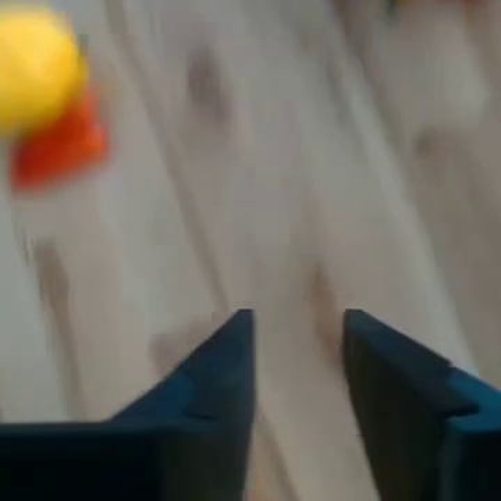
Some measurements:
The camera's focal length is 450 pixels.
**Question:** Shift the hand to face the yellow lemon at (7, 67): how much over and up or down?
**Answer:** left: 11.5 centimetres, then up: 6.2 centimetres

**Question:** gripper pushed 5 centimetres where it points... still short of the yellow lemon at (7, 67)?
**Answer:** yes

